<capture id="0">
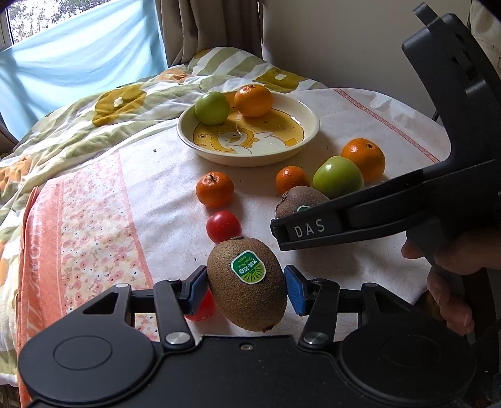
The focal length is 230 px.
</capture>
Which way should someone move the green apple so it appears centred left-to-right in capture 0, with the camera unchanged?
left

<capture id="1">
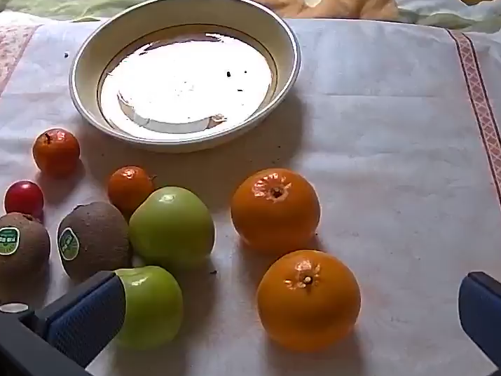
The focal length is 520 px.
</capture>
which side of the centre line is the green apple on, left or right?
left

